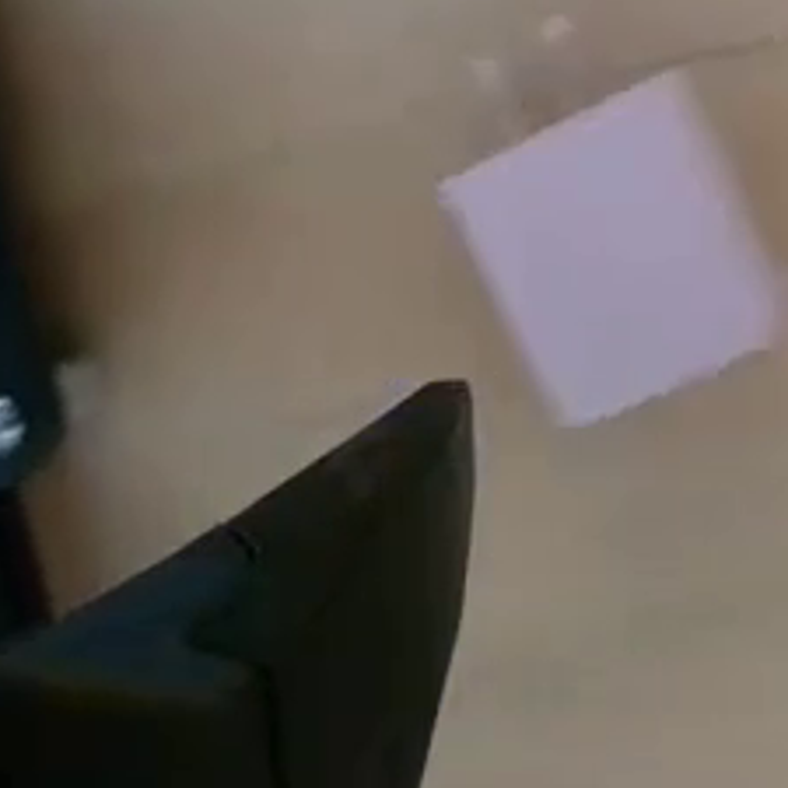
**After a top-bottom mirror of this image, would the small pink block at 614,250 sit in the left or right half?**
right

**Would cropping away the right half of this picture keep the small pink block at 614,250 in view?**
no

